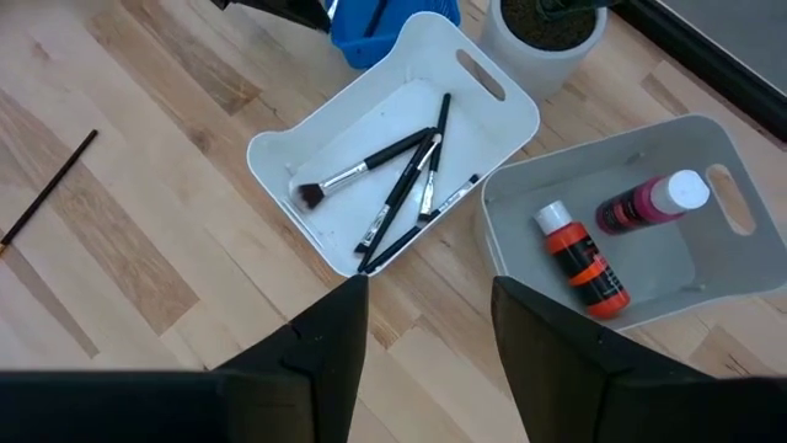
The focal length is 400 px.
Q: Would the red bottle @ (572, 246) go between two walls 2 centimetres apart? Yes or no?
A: No
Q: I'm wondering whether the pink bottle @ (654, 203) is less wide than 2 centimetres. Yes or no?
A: No
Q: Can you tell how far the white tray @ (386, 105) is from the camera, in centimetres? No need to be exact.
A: 39 centimetres
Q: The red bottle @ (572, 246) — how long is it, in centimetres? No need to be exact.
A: 10 centimetres
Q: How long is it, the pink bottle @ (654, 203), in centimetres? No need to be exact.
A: 9 centimetres
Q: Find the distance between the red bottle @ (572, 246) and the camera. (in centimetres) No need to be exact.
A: 33 centimetres
